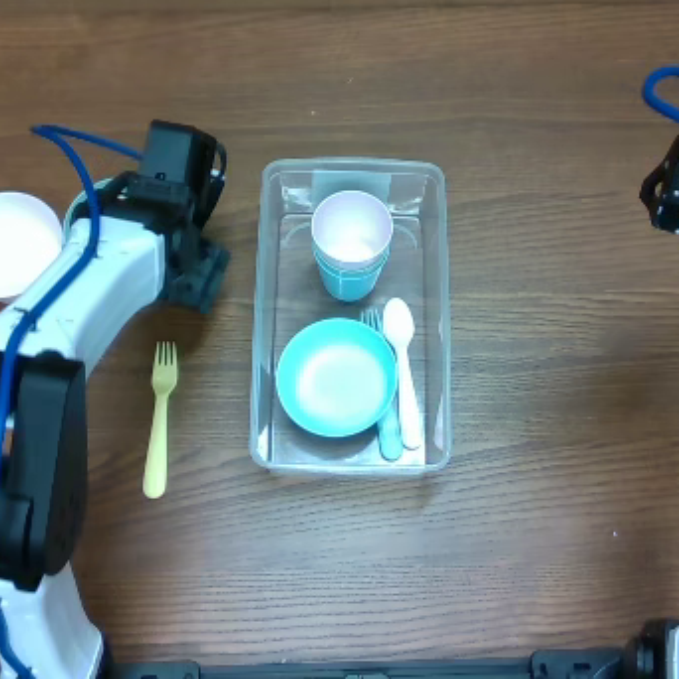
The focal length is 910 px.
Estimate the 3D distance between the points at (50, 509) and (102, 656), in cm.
26.9
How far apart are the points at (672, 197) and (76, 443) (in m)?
0.423
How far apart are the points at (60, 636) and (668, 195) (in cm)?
51.1
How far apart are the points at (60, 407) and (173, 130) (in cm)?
32.2
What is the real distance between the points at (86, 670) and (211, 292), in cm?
35.6
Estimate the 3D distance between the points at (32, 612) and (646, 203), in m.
0.511
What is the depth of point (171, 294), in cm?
84.3
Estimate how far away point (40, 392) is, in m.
0.470
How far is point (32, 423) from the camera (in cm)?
47.1
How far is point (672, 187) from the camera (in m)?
0.622
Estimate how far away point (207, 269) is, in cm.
85.0
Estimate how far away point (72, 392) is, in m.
0.477
